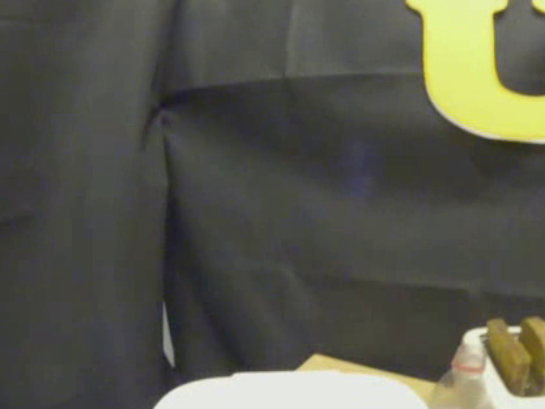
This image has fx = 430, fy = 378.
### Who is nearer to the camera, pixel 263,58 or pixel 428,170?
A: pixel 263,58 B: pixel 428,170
B

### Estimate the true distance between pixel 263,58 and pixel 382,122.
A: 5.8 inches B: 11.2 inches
B

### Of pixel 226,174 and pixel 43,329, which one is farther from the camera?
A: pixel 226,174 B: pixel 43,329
A

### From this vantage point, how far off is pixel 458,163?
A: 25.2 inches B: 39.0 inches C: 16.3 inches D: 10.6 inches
A

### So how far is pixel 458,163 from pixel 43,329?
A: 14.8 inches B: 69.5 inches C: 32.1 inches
C

